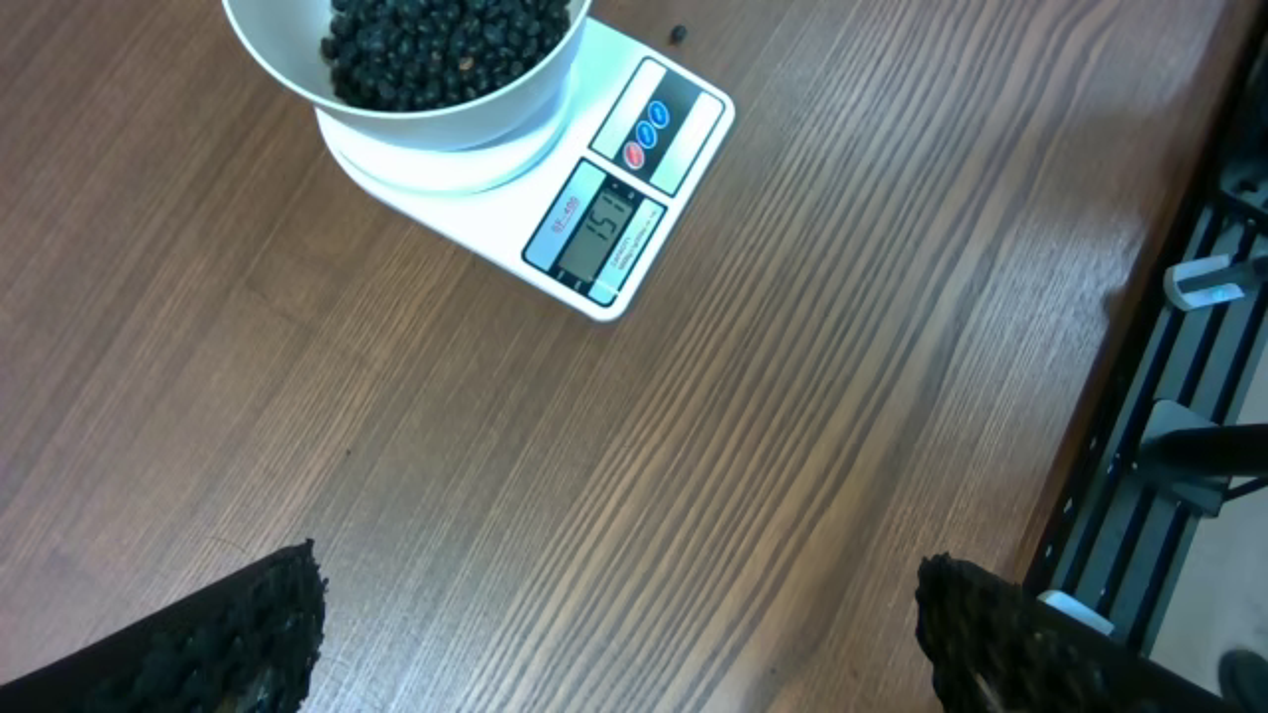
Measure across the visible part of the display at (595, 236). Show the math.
Actual size ≈ 5.1 cm
Edges: (573, 274), (620, 196)
Apparent size = √((620 − 573)² + (274 − 196)²) = 91 px
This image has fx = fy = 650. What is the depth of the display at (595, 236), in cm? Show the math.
Distance = focal length × actual size / apparent size = 650 × 5.1 / 91 = 36.4 cm
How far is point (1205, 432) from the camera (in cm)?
31.9
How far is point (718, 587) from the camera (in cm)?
33.9
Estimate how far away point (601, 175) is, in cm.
35.2
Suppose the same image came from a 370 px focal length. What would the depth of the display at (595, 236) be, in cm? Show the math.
Distance = focal length × actual size / apparent size = 370 × 5.1 / 91 = 20.7 cm
